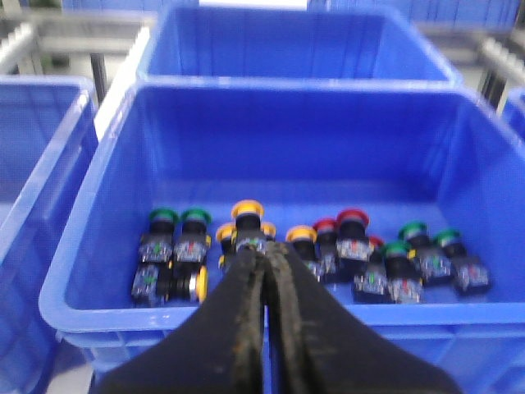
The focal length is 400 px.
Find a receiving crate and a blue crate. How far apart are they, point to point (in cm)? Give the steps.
Receiving crate: at (207, 43), depth ≈ 78.1 cm
Blue crate: at (35, 145), depth ≈ 52.5 cm
Difference in the image plane ≈ 28.8 cm
Depth difference = 78.1 - 52.5 = 25.6 cm
Distance = √(difference in the image plane² + depth difference²) = √(28.8² + 25.6²) = 38.5 cm
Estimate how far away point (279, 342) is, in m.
0.089
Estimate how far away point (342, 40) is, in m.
0.789
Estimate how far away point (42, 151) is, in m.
0.532
